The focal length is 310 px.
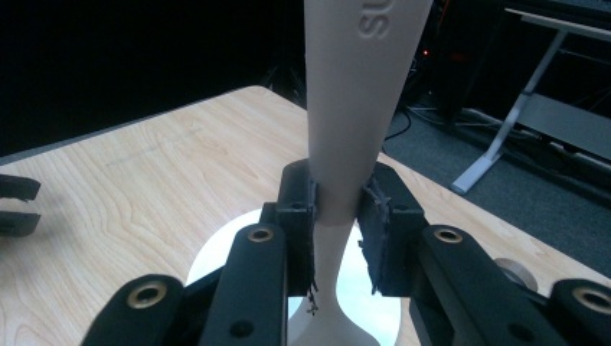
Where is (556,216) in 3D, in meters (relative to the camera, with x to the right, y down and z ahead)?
(1.079, 0.190, 1.331)

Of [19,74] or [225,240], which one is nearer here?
[225,240]

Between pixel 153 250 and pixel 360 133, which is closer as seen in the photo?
pixel 360 133

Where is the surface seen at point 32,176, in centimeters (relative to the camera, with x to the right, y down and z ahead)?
(-35.6, 0.5, 40.6)

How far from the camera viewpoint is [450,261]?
0.062 metres

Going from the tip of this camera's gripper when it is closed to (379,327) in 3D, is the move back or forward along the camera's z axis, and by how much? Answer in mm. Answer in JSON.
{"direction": "forward", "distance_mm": 174}

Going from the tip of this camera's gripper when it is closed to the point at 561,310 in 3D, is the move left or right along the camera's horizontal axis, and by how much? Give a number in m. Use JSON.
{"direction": "right", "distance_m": 0.036}

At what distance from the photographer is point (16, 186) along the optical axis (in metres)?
0.316

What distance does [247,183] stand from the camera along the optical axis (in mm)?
434

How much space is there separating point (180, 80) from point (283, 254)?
1.597 m

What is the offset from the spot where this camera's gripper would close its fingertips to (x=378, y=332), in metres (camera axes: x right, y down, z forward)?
(0.058, 0.138, 0.170)

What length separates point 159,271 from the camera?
0.320 meters

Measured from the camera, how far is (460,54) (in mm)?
1735

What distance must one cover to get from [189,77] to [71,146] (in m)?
1.143

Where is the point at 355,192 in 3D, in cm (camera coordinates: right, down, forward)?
(1.4, 0.6, 9.0)

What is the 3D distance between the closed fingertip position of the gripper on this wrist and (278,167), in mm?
360

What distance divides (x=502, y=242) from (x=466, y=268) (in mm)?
404

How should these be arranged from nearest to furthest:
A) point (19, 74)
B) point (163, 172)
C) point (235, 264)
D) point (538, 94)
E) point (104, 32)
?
point (235, 264), point (163, 172), point (19, 74), point (104, 32), point (538, 94)

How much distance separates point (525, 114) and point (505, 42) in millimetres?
533

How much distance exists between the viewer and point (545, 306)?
2.30 inches

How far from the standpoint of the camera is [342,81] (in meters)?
0.065

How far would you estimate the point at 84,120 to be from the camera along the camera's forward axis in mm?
1271

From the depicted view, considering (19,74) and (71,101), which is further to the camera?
(71,101)

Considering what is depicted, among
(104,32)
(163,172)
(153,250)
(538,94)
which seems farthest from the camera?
(538,94)

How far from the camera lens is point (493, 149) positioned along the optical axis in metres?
1.544

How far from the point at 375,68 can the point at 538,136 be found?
2.137m

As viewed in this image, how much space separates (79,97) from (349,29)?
148.6 cm
